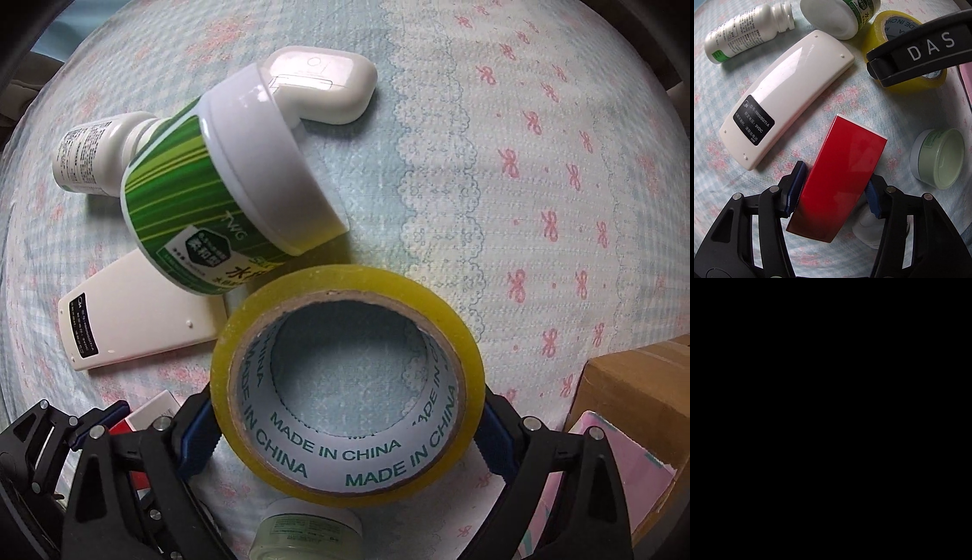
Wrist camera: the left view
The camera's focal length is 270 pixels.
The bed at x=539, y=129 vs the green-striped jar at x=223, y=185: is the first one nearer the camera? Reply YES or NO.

NO

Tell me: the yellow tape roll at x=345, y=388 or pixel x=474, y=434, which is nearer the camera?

pixel x=474, y=434

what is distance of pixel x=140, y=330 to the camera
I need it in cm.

10.8cm

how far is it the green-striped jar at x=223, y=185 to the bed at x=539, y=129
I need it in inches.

6.2in

